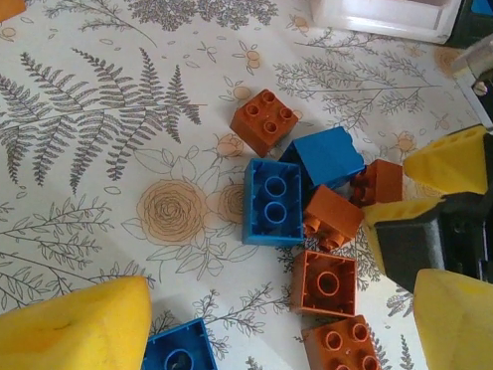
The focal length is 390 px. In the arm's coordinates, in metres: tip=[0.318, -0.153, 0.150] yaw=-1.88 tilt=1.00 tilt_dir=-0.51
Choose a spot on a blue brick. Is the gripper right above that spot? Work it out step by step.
Blue brick: at (182, 359)
Spot straight below the gripper: (213, 332)
Error right in the image ≈ -0.013 m
Error up in the image ≈ -0.012 m
Image right, in the arm's axes = (cos(yaw), sin(yaw)) = (cos(-1.88), sin(-1.88)) = (-0.304, -0.953)
Image up, in the arm's axes = (-sin(yaw), cos(yaw)) = (0.953, -0.304)
Move = error right × image right + error up × image up = -0.013 × (-0.304, -0.953) + (-0.012) × (0.953, -0.304) = (-0.007, 0.016) m
Goal = tip + move = (0.318, -0.153) + (-0.007, 0.016) = (0.311, -0.137) m
Length of the move = √((-0.007)² + 0.016²) = 0.017 m
Lined up (within 0.02 m)? 0.017 < 0.02, so yes
